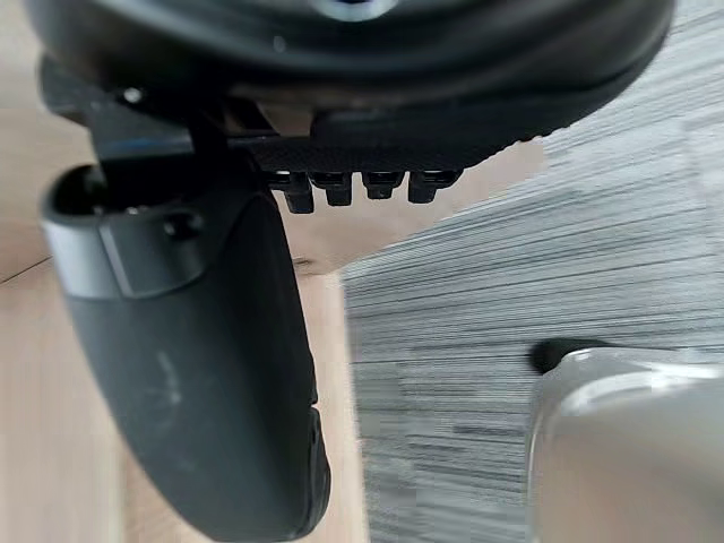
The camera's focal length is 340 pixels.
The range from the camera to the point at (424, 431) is 63.1 centimetres.
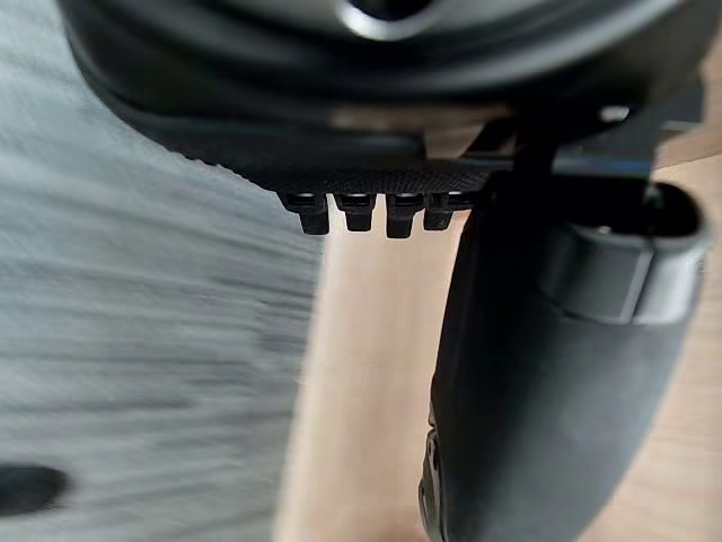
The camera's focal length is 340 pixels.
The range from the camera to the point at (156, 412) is 54.7 centimetres.
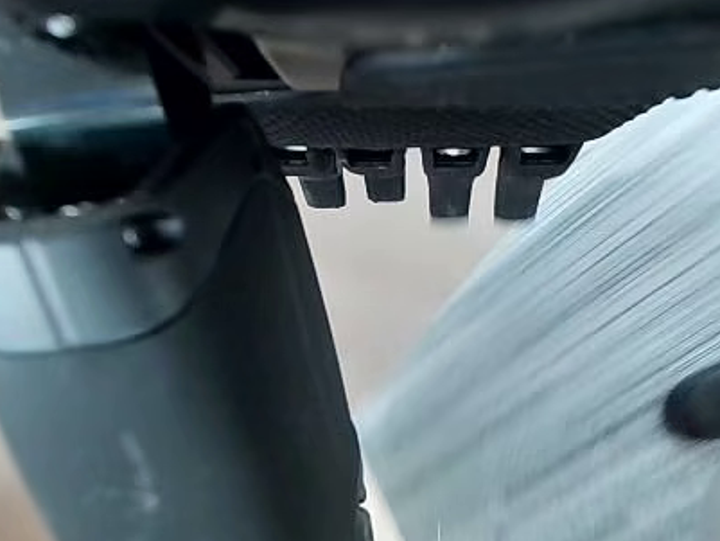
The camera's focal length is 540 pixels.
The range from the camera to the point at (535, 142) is 8.4 centimetres.
